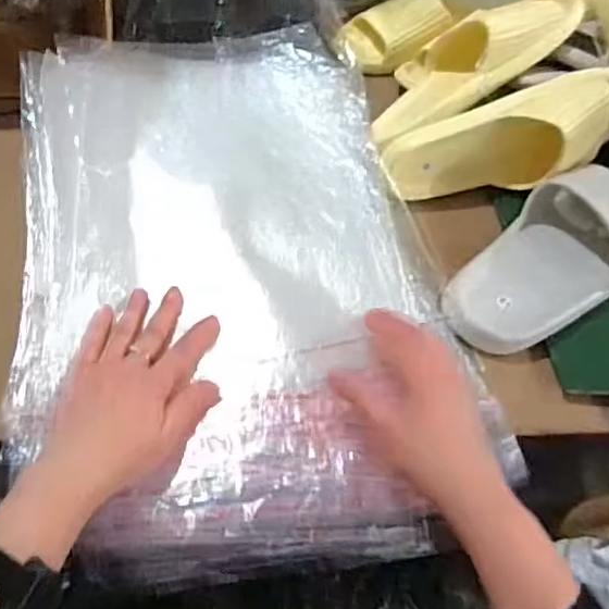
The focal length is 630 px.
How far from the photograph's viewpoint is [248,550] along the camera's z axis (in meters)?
0.469

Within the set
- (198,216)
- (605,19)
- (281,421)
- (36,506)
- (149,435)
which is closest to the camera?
(36,506)

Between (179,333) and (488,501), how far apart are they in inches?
9.60

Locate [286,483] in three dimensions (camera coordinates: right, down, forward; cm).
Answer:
(-1.7, 12.6, 48.1)

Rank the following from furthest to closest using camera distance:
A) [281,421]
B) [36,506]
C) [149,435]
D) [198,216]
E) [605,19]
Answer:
[605,19] > [198,216] > [281,421] > [149,435] > [36,506]

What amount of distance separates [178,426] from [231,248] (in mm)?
170

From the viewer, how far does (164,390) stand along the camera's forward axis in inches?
18.52

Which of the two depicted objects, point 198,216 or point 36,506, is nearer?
point 36,506

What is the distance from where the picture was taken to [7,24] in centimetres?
68.9

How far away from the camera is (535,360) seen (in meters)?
0.588

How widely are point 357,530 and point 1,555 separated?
24.1 centimetres

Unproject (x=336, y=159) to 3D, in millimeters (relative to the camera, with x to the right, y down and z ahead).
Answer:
(30, -145, 625)

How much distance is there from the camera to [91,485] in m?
0.415

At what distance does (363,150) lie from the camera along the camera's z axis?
24.90 inches

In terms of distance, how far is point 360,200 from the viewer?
60.5cm

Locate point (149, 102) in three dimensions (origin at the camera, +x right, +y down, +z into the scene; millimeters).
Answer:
(-158, -205, 605)

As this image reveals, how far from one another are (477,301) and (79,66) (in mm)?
436

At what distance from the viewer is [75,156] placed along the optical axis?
1.773 ft

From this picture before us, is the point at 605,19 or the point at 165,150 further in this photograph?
the point at 605,19

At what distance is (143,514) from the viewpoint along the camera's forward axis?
0.457 meters

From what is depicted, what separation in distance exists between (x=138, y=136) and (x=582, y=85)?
0.421 metres

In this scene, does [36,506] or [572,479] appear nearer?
[36,506]

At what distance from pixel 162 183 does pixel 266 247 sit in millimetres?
117
